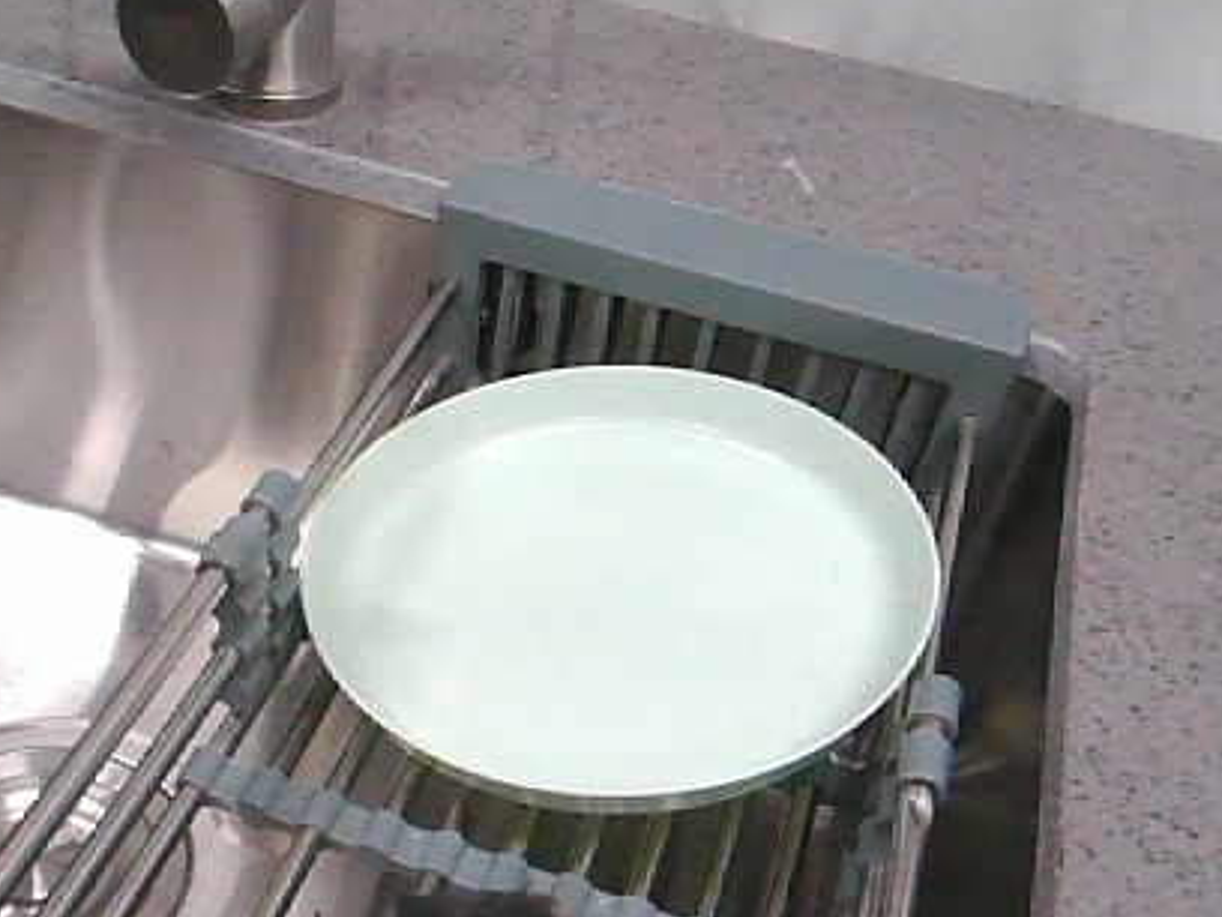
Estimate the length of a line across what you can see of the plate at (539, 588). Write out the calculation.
Real size ≈ 17.1 cm
Opposite edges: (304, 588), (938, 588)
Apparent size = 938 - 304 = 634 px
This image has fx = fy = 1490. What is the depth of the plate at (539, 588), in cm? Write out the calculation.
Depth = focal length × real size / apparent size = 1490 × 17.1 / 634 = 40.2 cm
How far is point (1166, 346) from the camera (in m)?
0.46
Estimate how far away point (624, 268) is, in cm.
47.0
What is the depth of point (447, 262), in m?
0.49
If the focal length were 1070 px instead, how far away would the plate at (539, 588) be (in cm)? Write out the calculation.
Depth = focal length × real size / apparent size = 1070 × 17.1 / 634 = 28.9 cm
